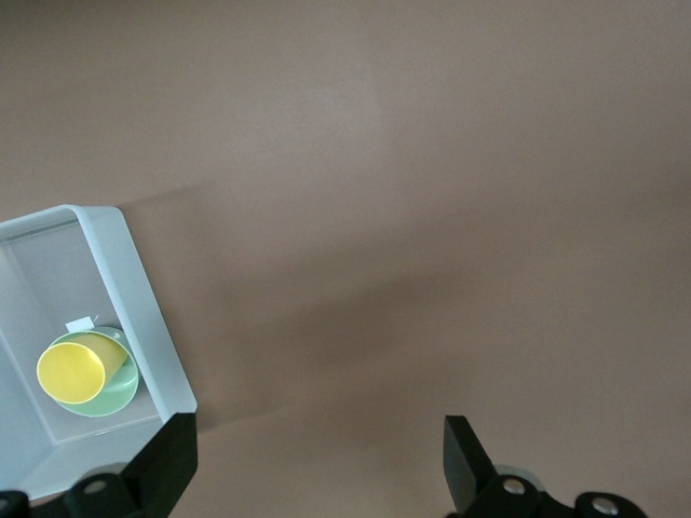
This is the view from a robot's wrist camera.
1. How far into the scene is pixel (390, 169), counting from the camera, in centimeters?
53.5 centimeters
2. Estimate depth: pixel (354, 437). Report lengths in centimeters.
62.6 centimeters
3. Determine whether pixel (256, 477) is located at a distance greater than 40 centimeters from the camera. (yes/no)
yes
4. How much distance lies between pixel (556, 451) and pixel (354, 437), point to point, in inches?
12.3 inches
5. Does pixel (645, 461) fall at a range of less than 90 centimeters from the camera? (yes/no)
yes
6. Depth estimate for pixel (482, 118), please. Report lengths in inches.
20.5 inches
